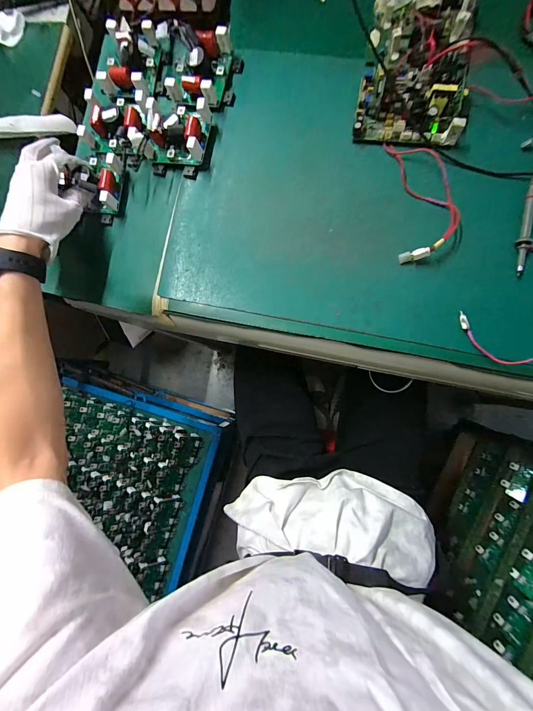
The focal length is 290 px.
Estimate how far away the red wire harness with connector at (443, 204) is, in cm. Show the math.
Edges: (412, 148), (427, 259)
Actual span ≈ 13.2 cm
Span in pixels = √((427 − 412)² + (259 − 148)²) = 112 px
Depth = focal length × actual span / span in pixels = 290 × 13.2 / 112 = 34.2 cm
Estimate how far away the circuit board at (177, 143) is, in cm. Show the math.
Edges: (196, 101), (196, 177)
Actual span ≈ 10.1 cm
Span in pixels = 177 − 101 = 76 px
Depth = focal length × actual span / span in pixels = 290 × 10.1 / 76 = 38.5 cm
